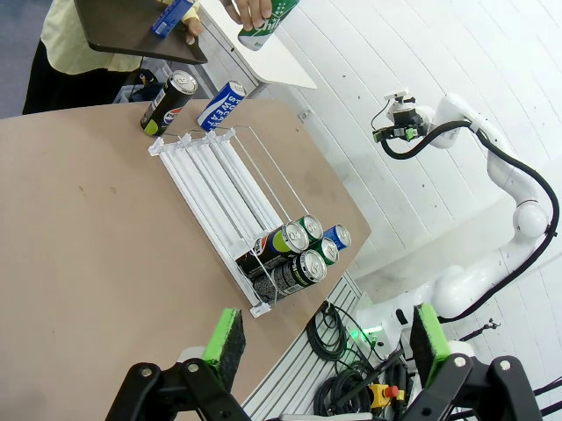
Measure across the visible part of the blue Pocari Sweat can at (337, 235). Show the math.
Physical span ≈ 5.2 cm
Opposite edges: (330, 228), (348, 246)
Span in pixels = √((348 − 330)² + (246 − 228)²) = 25 px
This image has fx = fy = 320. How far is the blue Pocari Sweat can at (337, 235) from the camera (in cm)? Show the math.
Depth = focal length × physical span / span in pixels = 320 × 5.2 / 25 = 66.6 cm
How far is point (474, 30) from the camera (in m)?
1.472
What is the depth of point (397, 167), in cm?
194.6
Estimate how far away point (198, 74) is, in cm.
242.2
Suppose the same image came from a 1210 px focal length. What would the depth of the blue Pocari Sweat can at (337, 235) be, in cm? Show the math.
Depth = focal length × physical span / span in pixels = 1210 × 5.2 / 25 = 251.7 cm
